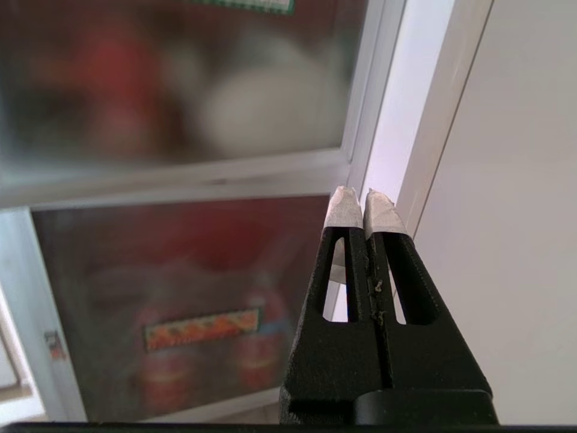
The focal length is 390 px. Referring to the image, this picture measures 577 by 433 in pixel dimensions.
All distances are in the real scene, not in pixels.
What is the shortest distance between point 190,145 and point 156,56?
15.4cm

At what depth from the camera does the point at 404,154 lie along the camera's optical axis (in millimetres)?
654

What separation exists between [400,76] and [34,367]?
93.4cm

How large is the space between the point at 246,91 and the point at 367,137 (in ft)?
0.799

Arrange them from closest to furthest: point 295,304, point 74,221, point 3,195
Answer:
point 3,195 < point 74,221 < point 295,304

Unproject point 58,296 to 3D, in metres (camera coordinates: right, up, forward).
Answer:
(-0.442, -0.155, 0.799)

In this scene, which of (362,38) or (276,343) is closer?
(362,38)

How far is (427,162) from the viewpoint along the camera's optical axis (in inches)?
24.75

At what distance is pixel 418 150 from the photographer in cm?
61.4

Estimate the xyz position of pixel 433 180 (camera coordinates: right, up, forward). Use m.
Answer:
(0.247, 0.061, 0.643)

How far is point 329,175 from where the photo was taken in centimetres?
80.5

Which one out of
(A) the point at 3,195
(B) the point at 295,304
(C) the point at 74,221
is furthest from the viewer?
(B) the point at 295,304

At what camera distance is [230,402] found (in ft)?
3.692

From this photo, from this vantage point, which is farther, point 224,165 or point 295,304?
point 295,304

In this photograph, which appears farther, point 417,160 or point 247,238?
point 247,238

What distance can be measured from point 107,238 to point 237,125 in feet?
1.054

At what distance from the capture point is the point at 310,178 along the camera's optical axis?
31.85 inches

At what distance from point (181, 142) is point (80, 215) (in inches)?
8.63

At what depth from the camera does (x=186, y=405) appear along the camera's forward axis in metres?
1.091

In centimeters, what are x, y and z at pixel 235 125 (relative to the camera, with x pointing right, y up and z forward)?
(-9.6, 16.9, 73.6)

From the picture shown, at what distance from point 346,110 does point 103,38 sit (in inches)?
16.41

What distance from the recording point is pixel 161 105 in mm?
675

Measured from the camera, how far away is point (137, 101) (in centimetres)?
66.4
